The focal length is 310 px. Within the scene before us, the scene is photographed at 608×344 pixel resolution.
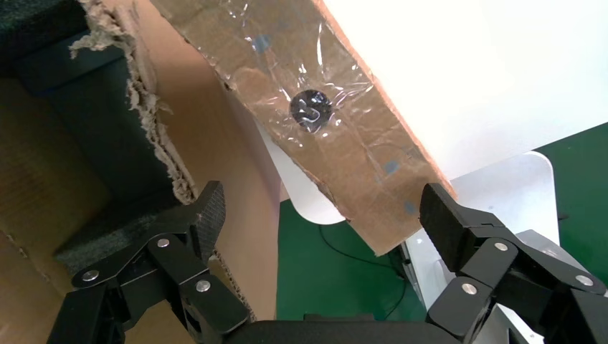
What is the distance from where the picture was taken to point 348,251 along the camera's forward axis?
1.42 meters

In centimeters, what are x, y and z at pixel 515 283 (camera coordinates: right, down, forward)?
(6.8, 3.5, 10.0)

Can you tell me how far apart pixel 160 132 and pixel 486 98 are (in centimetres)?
39.5

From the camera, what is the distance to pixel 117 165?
504mm

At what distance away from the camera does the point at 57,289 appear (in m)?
0.39

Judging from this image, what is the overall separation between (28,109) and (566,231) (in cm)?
179.4

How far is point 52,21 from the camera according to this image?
325 millimetres

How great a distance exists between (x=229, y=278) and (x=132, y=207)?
0.33 m

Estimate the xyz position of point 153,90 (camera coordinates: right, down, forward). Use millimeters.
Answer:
(-91, -51, 187)

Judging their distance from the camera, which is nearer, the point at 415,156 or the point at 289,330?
the point at 289,330

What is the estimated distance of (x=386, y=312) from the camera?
5.257 ft

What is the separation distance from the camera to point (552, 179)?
853 mm

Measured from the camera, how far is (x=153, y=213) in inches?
16.15

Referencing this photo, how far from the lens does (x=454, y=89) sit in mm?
395

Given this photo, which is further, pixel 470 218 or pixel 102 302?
pixel 470 218

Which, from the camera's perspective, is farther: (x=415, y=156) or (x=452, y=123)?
(x=452, y=123)

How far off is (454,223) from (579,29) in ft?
1.34
